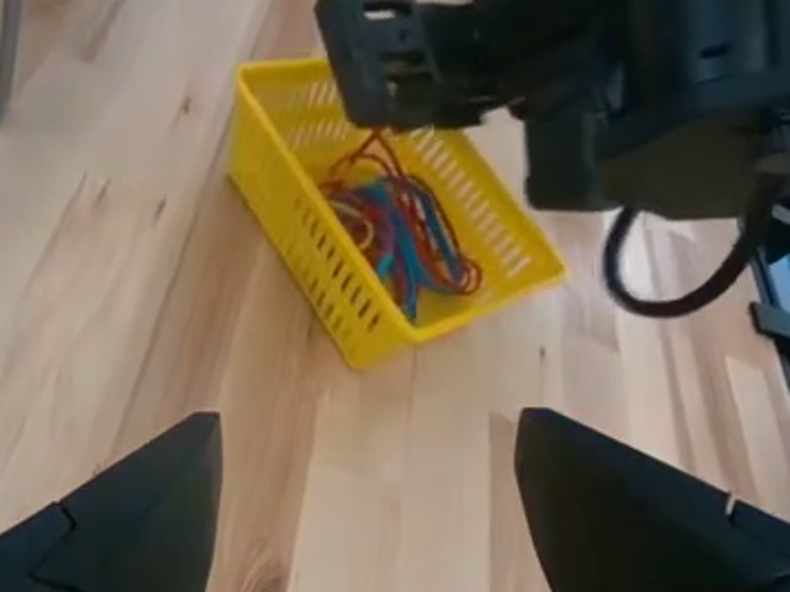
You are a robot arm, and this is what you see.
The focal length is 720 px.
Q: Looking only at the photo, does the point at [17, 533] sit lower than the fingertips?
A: yes
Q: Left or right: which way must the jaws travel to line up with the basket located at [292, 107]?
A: left
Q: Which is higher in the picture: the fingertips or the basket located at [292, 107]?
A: the basket located at [292, 107]
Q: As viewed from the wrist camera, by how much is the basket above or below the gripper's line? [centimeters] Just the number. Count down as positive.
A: -3.1
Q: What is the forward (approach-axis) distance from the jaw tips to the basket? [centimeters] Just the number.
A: 26.7
